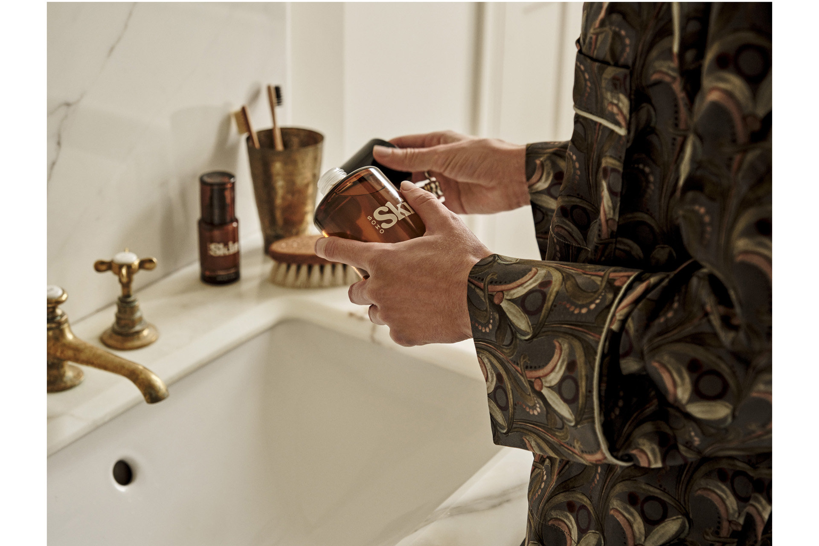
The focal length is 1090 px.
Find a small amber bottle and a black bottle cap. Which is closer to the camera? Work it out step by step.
Small amber bottle: pixel (219, 228), depth: about 106.1 cm
Black bottle cap: pixel (371, 161), depth: about 92.9 cm
Compare the depths: 92.9 < 106.1
Closer: black bottle cap
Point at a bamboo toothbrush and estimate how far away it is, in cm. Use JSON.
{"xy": [273, 114], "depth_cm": 113.3}
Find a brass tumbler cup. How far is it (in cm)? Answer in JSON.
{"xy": [285, 181], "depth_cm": 111.1}
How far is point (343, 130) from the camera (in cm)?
129.4
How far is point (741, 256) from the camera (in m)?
0.64
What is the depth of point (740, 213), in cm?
64.3
